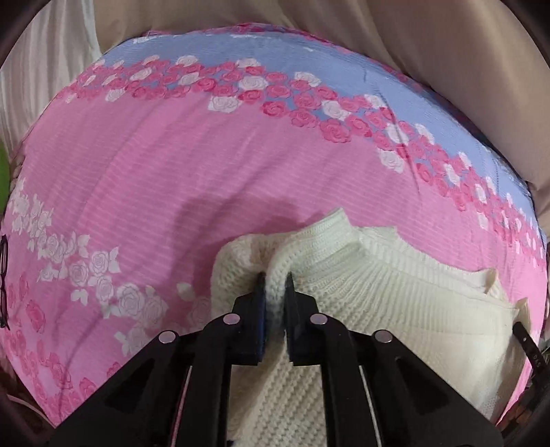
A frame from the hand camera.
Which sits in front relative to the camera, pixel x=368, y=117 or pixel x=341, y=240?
pixel x=341, y=240

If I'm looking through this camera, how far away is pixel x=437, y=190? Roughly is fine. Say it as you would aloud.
twenty centimetres

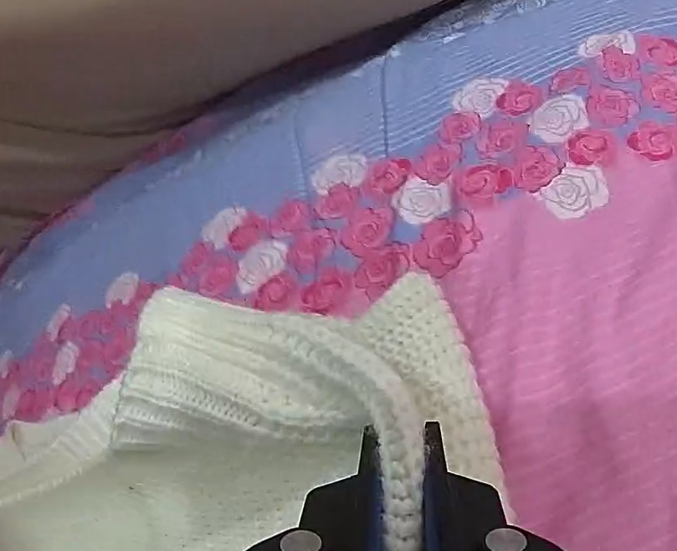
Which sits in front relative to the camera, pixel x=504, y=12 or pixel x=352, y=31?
pixel x=504, y=12

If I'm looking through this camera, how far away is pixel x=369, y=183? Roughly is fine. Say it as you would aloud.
thirty-one centimetres

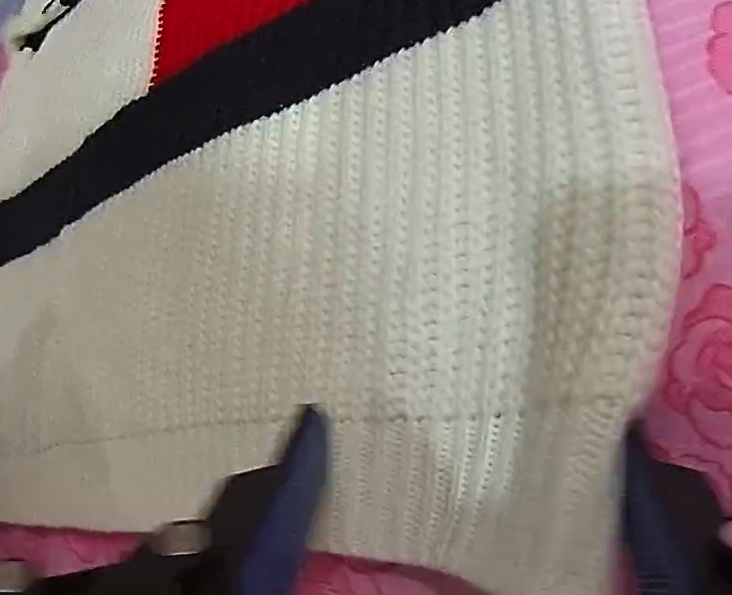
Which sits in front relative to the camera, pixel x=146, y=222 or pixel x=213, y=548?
pixel x=213, y=548

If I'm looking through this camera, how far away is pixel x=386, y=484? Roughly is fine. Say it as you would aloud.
fourteen centimetres

